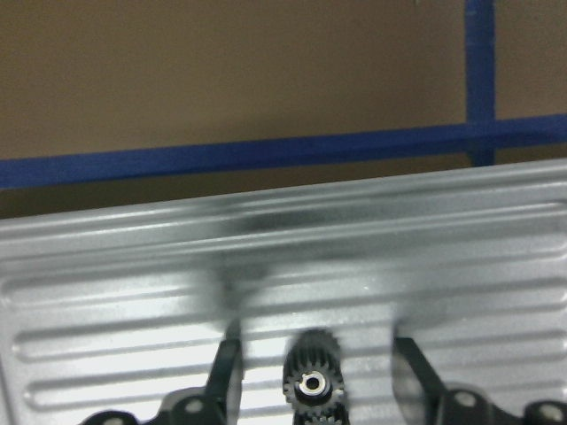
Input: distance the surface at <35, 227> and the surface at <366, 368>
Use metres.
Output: Looks like 0.131 m.
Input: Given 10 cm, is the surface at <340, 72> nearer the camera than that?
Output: Nope.
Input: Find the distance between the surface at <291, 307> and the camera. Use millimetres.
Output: It's 152 mm away.
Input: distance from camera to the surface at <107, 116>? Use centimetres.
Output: Close to 14.6 cm.
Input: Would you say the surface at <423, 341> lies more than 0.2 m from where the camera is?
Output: Nope.
